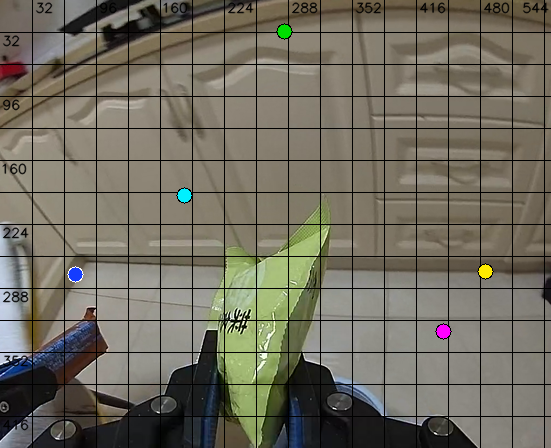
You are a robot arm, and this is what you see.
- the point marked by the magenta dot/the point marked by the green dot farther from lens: the point marked by the magenta dot
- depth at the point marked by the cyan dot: 0.863 meters
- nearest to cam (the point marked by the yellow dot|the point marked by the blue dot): the point marked by the yellow dot
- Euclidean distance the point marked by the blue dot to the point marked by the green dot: 1.232 meters
